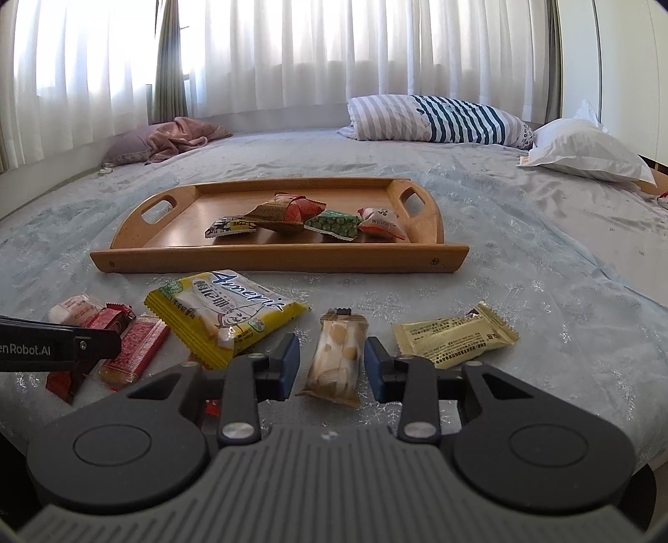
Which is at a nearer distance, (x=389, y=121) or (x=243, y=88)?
(x=389, y=121)

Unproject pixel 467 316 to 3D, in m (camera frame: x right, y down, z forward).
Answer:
(0.090, 0.033, 0.190)

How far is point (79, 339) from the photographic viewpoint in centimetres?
12.7

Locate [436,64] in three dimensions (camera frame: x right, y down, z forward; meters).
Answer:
(0.597, -1.141, 1.416)

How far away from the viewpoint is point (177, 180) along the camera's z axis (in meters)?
0.590

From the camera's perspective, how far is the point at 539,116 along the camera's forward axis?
142.5 cm

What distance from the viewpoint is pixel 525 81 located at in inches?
52.94

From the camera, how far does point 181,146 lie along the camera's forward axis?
3.641 feet

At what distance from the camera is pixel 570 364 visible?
148mm

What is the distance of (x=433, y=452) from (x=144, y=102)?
1880 mm

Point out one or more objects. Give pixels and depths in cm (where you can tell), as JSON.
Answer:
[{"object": "pale gold packet", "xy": [455, 333], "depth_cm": 17.6}, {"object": "wooden tray", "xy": [175, 247]}, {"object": "yellow packet", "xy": [226, 312], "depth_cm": 17.3}, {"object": "clear-wrapped beige biscuit bar", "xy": [337, 355]}]

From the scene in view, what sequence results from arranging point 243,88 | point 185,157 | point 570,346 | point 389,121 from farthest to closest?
point 243,88 > point 389,121 > point 185,157 > point 570,346

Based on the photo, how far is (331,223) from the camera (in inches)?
11.75

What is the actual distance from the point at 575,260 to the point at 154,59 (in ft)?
6.609

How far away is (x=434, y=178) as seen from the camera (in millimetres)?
490

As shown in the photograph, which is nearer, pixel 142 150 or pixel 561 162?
pixel 561 162

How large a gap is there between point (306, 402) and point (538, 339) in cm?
15.7

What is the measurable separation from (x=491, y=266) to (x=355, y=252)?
0.434ft
